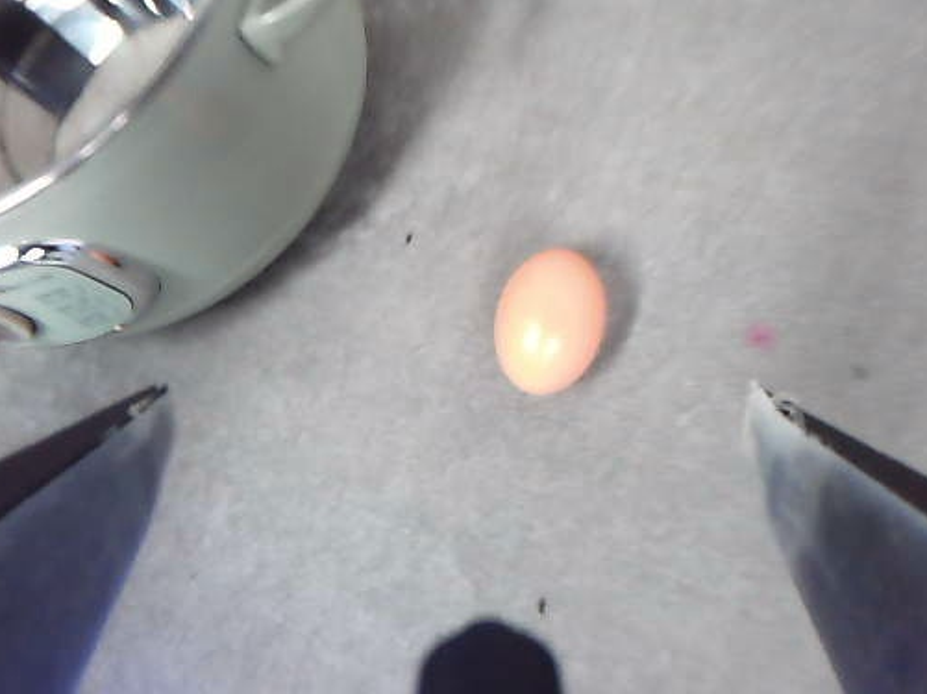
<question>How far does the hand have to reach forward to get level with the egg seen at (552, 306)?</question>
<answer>Approximately 0.174 m.</answer>
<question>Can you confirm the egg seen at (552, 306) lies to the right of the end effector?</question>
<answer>yes</answer>
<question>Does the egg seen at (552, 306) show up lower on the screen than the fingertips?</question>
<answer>No.</answer>
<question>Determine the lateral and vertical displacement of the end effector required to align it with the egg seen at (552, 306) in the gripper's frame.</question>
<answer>0.028 m right, 0.064 m down.</answer>
